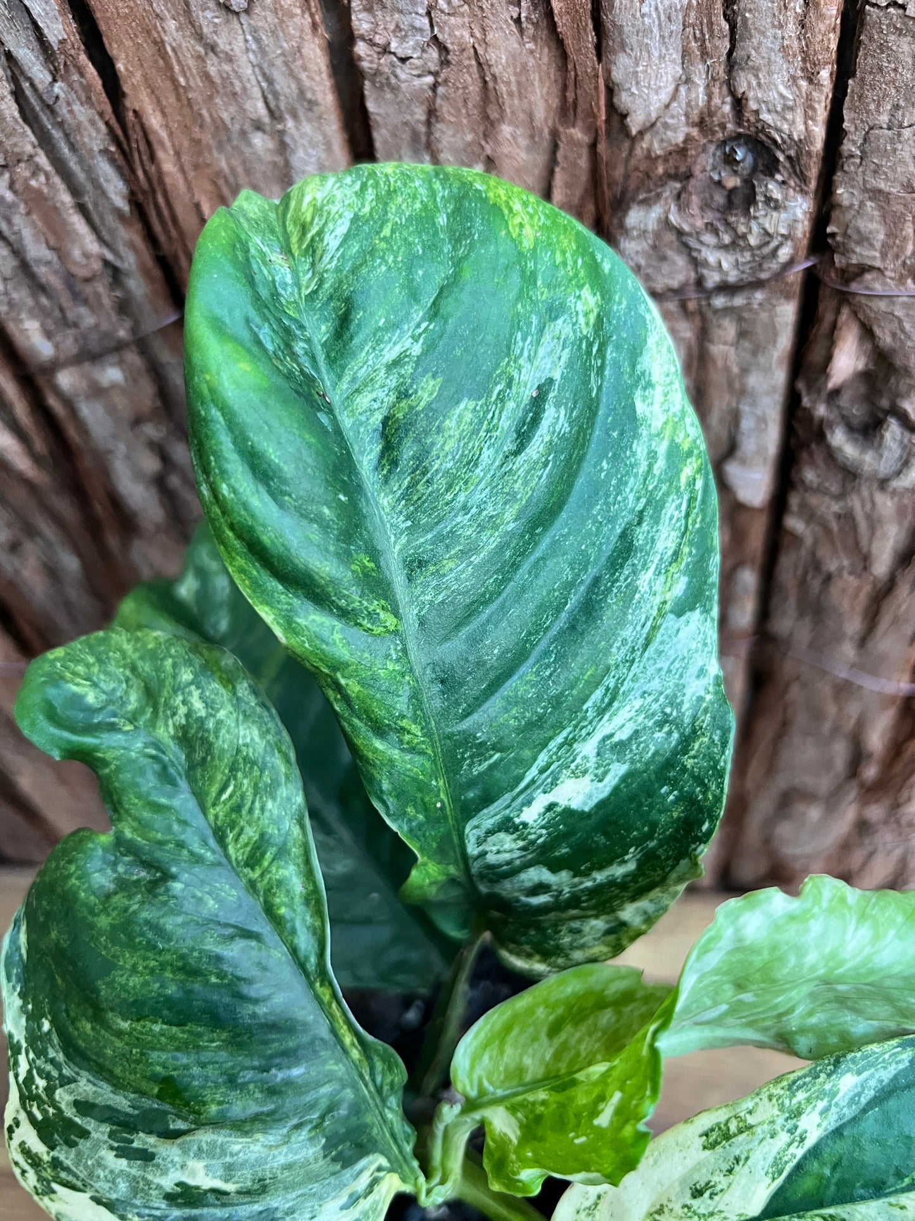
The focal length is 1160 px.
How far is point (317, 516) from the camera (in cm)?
18.3
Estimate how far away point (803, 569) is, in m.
0.310
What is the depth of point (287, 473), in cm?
18.1
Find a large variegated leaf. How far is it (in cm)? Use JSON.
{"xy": [472, 537], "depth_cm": 19.1}
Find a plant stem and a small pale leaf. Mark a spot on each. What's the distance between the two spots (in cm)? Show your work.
Plant stem: at (446, 1022), depth ≈ 24.6 cm
Small pale leaf: at (563, 1078), depth ≈ 19.7 cm
Gap across the image ≈ 2.2 cm
Depth gap = 24.6 - 19.7 = 4.9 cm
Total distance = √(gap across the image² + depth gap²) = √(2.2² + 4.9²) = 5.4 cm
